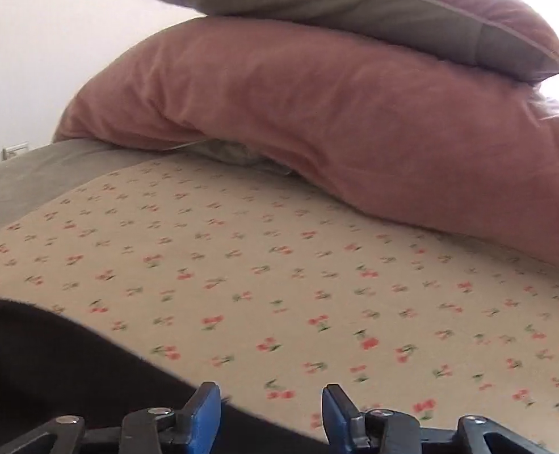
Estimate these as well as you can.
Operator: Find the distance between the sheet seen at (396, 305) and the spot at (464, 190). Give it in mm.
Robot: Roughly 157 millimeters in a straight line.
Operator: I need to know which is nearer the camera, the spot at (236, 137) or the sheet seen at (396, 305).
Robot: That would be the sheet seen at (396, 305).
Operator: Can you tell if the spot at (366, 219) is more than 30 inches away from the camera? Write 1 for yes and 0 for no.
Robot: 0
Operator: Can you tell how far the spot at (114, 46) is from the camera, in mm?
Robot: Roughly 1309 millimeters.
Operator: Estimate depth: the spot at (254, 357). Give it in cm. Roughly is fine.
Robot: The camera is 26 centimeters from the spot at (254, 357).
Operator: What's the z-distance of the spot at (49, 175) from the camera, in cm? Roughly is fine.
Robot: Roughly 51 centimeters.
